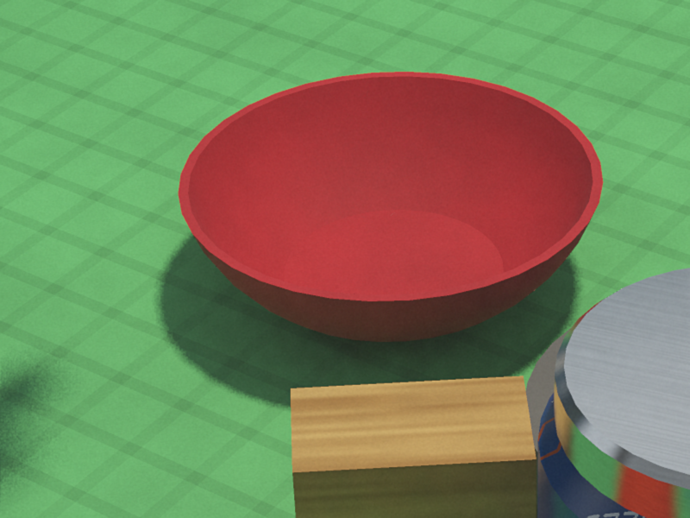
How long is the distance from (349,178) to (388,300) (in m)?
0.108

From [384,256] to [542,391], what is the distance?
10.7cm

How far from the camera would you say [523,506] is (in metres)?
0.596

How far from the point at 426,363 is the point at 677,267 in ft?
0.295

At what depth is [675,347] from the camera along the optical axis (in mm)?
520

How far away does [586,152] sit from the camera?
0.728 meters

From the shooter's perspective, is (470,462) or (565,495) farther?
(470,462)

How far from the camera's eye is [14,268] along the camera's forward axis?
757mm

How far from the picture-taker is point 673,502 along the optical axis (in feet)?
1.603

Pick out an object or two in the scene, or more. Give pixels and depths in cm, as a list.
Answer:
- bowl (391, 201): 76.8 cm

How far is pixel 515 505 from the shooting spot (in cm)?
59.6

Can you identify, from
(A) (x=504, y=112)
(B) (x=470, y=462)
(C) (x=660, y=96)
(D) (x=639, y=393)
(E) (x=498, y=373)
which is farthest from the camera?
(C) (x=660, y=96)

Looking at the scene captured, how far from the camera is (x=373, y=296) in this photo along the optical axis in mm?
671

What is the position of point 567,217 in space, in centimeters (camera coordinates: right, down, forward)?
(6.7, -1.3, 72.6)

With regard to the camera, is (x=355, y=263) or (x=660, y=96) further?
(x=660, y=96)

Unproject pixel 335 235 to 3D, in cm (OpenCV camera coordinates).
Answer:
(-0.3, -0.7, 75.7)

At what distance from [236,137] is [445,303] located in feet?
0.369

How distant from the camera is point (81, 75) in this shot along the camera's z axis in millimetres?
855
